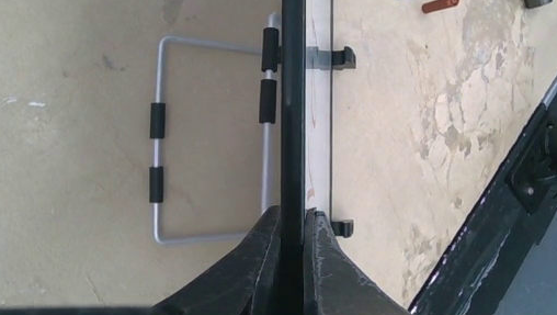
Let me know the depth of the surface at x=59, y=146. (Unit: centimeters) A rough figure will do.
Maybe 33 cm.

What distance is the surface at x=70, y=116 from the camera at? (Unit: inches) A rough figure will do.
Roughly 13 in.

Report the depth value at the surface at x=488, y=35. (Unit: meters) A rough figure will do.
Approximately 0.54 m.

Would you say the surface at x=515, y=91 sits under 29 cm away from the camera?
No.

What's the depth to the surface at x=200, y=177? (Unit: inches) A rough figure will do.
15 in from the camera.

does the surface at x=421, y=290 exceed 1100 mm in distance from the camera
No.

